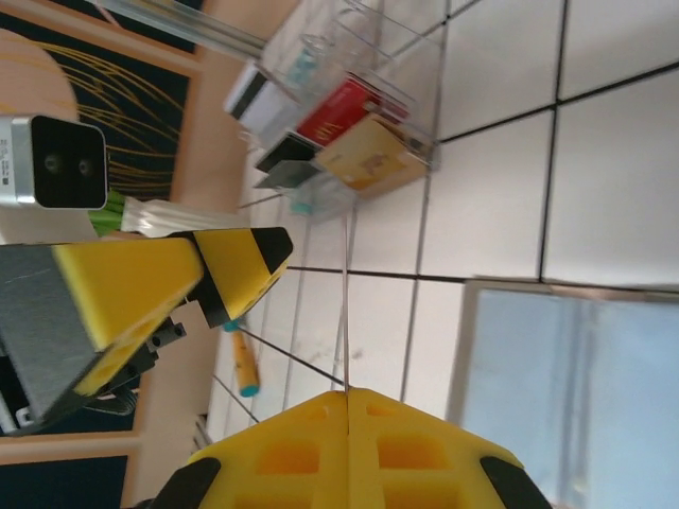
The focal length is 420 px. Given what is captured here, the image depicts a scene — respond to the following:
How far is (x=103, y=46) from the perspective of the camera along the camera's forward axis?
70.9 centimetres

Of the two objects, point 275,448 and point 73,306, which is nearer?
point 275,448

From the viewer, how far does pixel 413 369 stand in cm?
29.6

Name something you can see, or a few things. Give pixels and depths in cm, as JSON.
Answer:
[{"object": "holder", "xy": [348, 125], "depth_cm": 32.4}]

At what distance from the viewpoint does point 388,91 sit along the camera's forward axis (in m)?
0.292

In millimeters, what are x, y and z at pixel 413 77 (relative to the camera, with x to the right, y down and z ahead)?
(61, -149, 344)

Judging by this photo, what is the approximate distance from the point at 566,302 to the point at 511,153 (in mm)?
97

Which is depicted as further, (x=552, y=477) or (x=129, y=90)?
(x=129, y=90)

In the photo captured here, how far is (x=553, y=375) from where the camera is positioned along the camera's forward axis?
201 millimetres

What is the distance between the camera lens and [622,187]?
192 mm

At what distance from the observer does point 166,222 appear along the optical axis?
60.9 centimetres

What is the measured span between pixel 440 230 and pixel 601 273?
0.375 ft

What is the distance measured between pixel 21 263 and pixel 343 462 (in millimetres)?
119

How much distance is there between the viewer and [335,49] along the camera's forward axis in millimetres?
486

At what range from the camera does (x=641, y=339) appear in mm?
173

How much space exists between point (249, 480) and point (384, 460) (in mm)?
23

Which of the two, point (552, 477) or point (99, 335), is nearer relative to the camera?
point (99, 335)

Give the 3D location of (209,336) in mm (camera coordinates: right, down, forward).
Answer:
(-245, 147, 790)
